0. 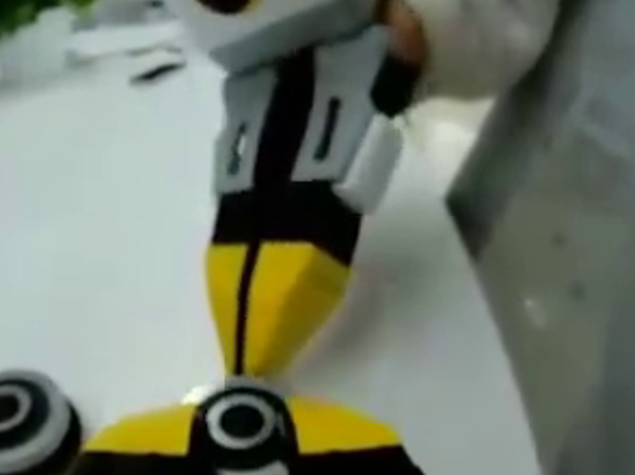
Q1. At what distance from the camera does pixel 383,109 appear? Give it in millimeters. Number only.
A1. 160

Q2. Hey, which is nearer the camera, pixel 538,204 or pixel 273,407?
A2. pixel 273,407

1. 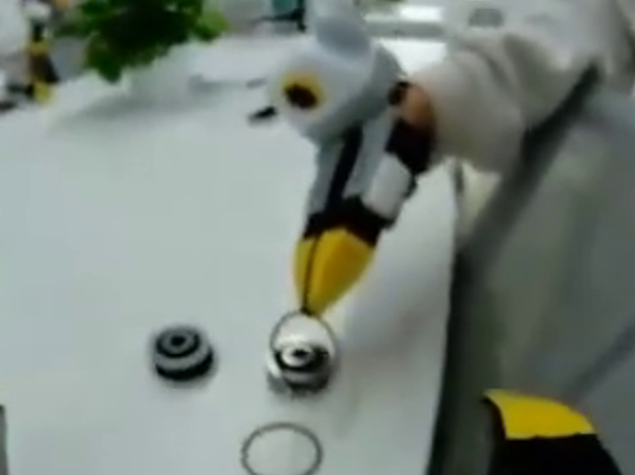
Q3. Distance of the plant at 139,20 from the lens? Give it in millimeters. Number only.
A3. 775

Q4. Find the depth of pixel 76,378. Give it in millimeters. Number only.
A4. 274

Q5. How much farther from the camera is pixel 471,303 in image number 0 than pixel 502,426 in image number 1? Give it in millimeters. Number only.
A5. 108

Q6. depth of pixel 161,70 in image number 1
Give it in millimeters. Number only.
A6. 869

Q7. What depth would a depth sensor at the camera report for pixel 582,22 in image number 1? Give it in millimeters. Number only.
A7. 303

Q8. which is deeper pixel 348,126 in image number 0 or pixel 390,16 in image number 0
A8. pixel 390,16 in image number 0

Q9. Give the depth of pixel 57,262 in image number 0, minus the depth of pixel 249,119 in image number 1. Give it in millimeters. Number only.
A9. -572

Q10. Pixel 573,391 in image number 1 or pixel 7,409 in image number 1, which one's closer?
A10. pixel 573,391 in image number 1

